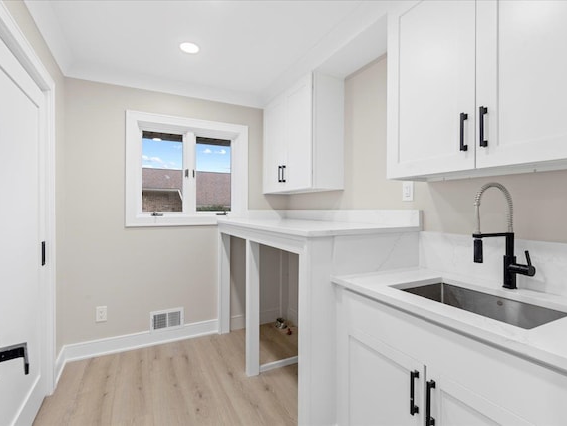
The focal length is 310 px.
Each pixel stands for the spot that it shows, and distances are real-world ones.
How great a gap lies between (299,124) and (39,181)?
184cm

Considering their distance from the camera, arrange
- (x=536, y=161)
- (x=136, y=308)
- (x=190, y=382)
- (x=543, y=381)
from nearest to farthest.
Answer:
1. (x=543, y=381)
2. (x=536, y=161)
3. (x=190, y=382)
4. (x=136, y=308)

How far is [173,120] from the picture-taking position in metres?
2.84

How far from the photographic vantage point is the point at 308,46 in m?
2.24

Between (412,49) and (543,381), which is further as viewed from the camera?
(412,49)

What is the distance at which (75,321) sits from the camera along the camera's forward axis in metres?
2.47

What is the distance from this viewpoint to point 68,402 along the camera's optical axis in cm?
193

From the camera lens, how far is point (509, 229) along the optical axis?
54.0 inches

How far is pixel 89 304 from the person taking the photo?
2.52 metres

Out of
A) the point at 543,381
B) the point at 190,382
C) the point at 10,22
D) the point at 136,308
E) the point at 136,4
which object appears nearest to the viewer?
the point at 543,381

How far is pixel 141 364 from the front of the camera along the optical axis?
241cm

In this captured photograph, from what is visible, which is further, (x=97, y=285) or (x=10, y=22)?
(x=97, y=285)

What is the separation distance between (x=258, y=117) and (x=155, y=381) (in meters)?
2.52

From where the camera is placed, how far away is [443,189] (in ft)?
5.80

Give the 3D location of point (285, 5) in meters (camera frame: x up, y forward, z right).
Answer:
(1.20, 1.80, 0.01)

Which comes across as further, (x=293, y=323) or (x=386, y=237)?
(x=293, y=323)

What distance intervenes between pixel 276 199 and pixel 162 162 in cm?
120

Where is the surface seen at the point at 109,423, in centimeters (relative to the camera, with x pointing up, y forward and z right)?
(-120, 175, -100)

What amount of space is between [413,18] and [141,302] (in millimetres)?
2830

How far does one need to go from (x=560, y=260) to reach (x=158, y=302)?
2.77 metres

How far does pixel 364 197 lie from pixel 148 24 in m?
1.85

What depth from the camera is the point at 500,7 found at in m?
1.19

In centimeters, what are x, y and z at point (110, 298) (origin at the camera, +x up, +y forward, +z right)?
(-73, 260, -147)
